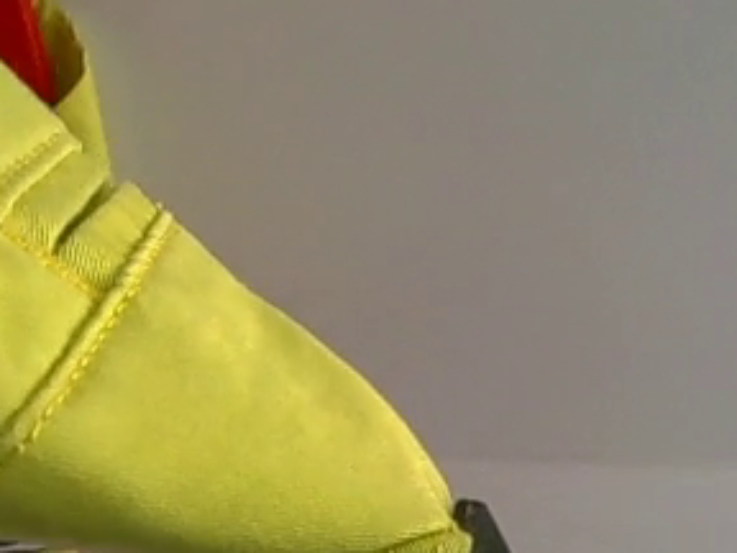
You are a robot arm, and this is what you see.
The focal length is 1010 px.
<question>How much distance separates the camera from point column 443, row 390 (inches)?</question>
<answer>29.4 inches</answer>
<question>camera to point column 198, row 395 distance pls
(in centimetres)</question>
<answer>11.7 centimetres</answer>
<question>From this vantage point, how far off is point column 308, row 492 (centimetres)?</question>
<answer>11.5 centimetres</answer>
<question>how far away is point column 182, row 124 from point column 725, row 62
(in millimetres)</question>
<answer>350 millimetres</answer>
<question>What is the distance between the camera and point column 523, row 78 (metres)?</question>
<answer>0.624 metres</answer>
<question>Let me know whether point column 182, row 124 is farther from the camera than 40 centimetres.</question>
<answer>yes</answer>
